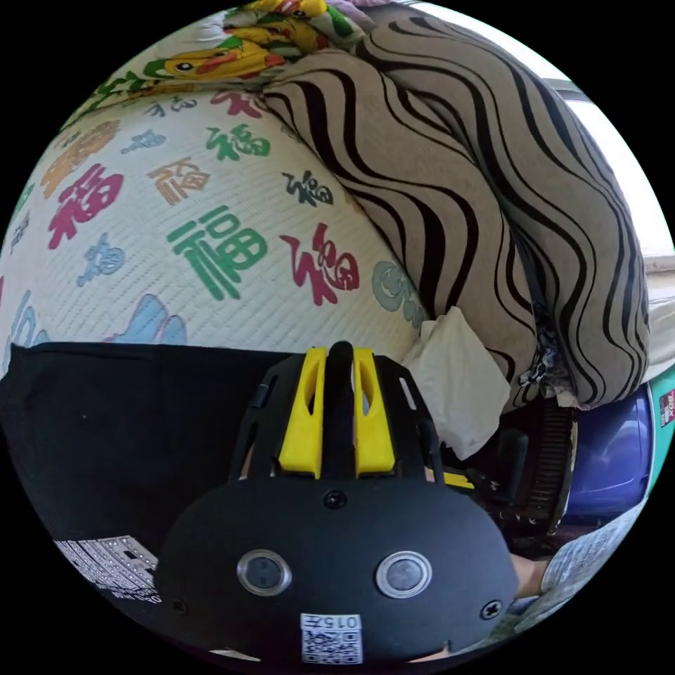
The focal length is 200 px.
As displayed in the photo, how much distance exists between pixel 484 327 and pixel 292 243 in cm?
40.5

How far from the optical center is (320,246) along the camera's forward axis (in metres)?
0.269

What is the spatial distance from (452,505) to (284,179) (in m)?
0.381

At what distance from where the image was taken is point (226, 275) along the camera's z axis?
7.39 inches

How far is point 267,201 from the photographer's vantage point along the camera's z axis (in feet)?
0.724

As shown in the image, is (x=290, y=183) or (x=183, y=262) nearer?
(x=183, y=262)

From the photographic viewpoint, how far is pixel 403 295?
0.378 metres

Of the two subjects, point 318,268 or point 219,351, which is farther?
point 318,268

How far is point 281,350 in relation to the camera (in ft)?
0.736

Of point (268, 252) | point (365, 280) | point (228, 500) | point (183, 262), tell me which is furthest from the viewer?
point (365, 280)

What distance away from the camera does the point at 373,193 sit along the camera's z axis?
0.939ft

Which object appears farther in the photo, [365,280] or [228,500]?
[365,280]

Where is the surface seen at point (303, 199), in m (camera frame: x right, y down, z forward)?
(-0.056, -0.226, 0.255)

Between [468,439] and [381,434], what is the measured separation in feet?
1.409

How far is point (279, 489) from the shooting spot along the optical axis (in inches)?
1.85

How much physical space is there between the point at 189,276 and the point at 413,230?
1.137 ft

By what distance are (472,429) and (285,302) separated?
44.4 centimetres

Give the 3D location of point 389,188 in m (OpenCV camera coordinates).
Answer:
(0.084, -0.264, 0.266)

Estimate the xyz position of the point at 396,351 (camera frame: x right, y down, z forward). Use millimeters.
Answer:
(106, 12, 353)

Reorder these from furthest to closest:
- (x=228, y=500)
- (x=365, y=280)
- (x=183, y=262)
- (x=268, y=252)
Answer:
(x=365, y=280) → (x=268, y=252) → (x=183, y=262) → (x=228, y=500)

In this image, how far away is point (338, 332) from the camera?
0.912ft

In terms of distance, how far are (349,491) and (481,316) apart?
1.402 feet

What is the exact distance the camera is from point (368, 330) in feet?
1.034
